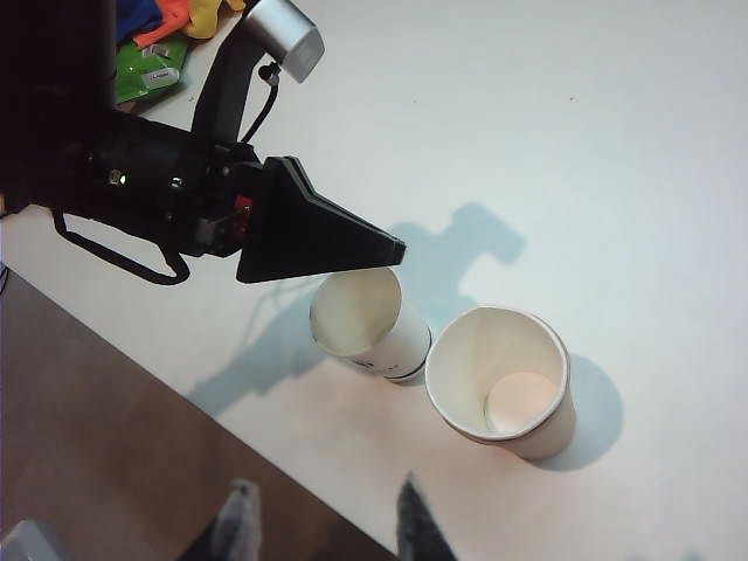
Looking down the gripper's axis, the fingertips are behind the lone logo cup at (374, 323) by 27.8 centimetres.
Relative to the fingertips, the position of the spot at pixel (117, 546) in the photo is lower.
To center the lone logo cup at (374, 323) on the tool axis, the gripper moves 0.2 centimetres to the left and 16.8 centimetres down.
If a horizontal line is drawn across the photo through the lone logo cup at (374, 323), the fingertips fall below it.
